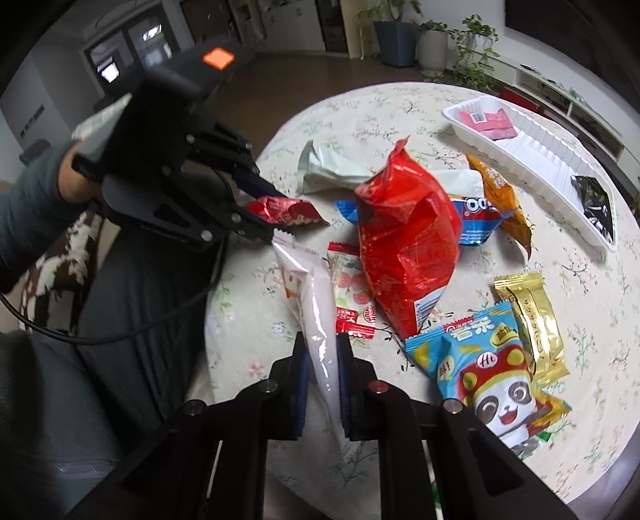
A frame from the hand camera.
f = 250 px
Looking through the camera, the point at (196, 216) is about 15 cm away.
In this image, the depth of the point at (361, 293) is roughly 16 cm.
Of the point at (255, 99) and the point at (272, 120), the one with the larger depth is the point at (255, 99).
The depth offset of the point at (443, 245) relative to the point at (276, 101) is -150 cm.
